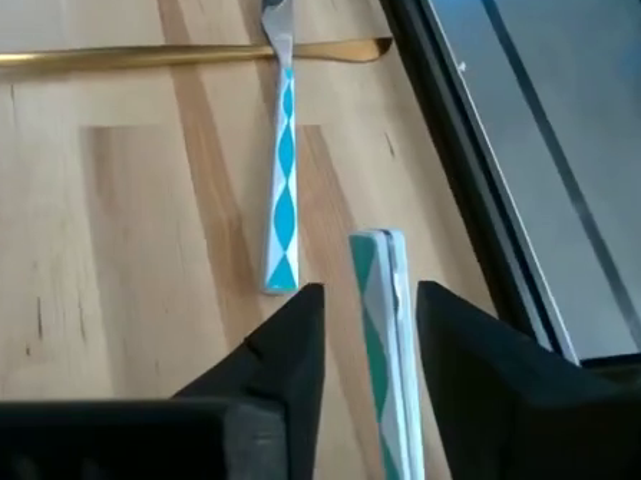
**Question:** Would the gold utensil at [179, 55] need a longer hook than the teal-and-white patterned utensil at [380, 321] to pull it in to the camera?
A: yes
B: no
**Answer:** A

**Question:** Calling sorted(objects, key=lambda o: o.y) on pixel coordinates with y pointing down, which is last, the teal-and-white patterned utensil at [380, 321] or the teal-patterned fork at [280, 179]?
A: the teal-patterned fork
B: the teal-and-white patterned utensil
**Answer:** B

**Question:** Would it be false to say the teal-patterned fork at [280, 179] is to the right of the teal-and-white patterned utensil at [380, 321] from the camera's view?
A: no
B: yes
**Answer:** B

**Question:** Which of the teal-patterned fork at [280, 179] or the gold utensil at [179, 55] would a wiper moving downward from the image's top border reach sooner?
A: the teal-patterned fork
B: the gold utensil
**Answer:** B

**Question:** When the teal-and-white patterned utensil at [380, 321] is spotted after the gold utensil at [179, 55] during a straight side-to-side glance across the photo, toward which side, right or left, is the glance moving?
A: left
B: right
**Answer:** B

**Question:** Reading the camera's view from left to right, is the gripper reached after the gold utensil at [179, 55]?
A: no
B: yes
**Answer:** B

